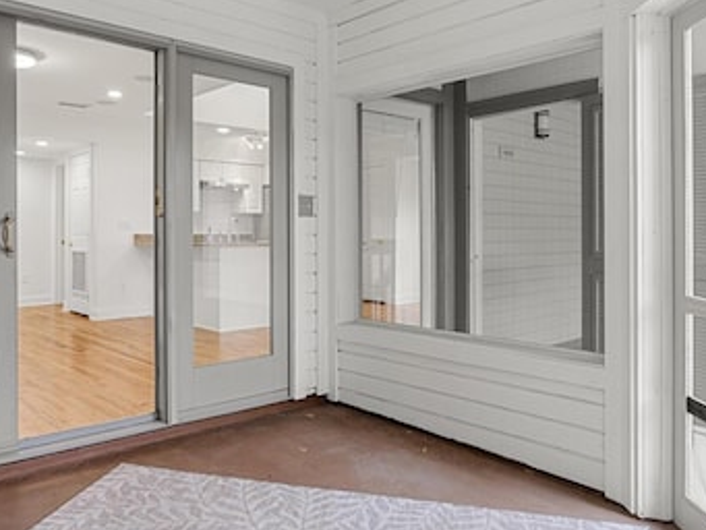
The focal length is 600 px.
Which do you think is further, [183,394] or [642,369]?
[183,394]

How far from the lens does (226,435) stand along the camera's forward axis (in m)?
3.46

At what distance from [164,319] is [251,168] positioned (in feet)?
3.88

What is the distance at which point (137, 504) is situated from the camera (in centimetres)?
258

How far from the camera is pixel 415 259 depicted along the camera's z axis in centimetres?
403

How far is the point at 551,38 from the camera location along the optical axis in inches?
113

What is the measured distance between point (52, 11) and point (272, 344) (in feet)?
7.73

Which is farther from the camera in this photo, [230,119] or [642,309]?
[230,119]

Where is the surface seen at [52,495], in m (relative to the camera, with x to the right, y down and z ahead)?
(-1.33, 1.01, 2.63)

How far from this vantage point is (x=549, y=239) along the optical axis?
337 centimetres

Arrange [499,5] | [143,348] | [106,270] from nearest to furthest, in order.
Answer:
[499,5] < [143,348] < [106,270]

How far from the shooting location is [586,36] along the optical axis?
276 centimetres

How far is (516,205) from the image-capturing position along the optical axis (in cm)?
360

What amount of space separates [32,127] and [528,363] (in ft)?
21.8

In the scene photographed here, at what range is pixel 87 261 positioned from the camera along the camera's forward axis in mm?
7581

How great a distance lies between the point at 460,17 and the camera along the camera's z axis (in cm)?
324

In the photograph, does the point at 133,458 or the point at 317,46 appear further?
the point at 317,46

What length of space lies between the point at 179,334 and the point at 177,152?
1.07 meters

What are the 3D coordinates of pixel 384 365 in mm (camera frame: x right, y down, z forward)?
(186, 626, 3850)

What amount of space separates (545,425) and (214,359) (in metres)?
1.94

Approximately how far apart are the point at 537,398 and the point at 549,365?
0.19m

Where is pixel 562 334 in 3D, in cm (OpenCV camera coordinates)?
(106, 34, 314)

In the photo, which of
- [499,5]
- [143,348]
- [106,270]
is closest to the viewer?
[499,5]
